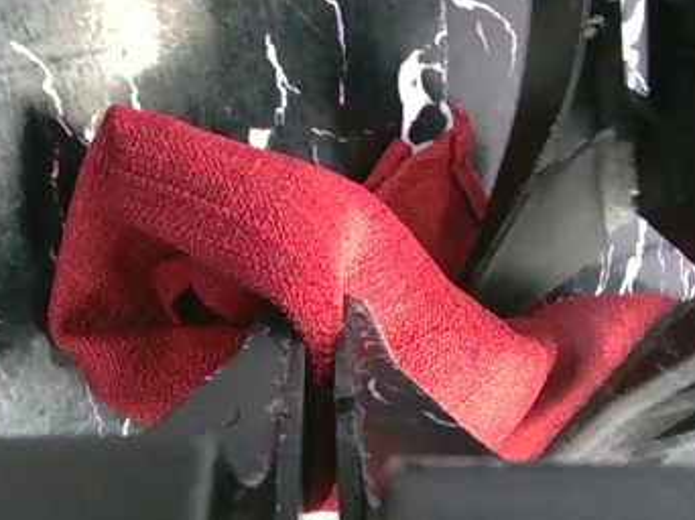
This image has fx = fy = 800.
I'm checking: the point at (356, 407) further than 0.2 metres from the camera? Reply YES or NO. Answer: NO
Determine whether the point at (368, 338) is positioned at a distance of less than 0.05 metres from the camera. Reply YES or NO. Answer: NO
Estimate the real-world distance between the point at (657, 291) and the point at (368, 338). [m] Answer: 0.285 metres
what depth is the point at (362, 86) at
[m] Answer: 0.202 metres
How far are the point at (429, 218) and the point at (358, 175) from each other (m)? Answer: 0.025 metres
For the log: distance between the point at (336, 236) and the point at (356, 407) (m)? Answer: 0.035 metres
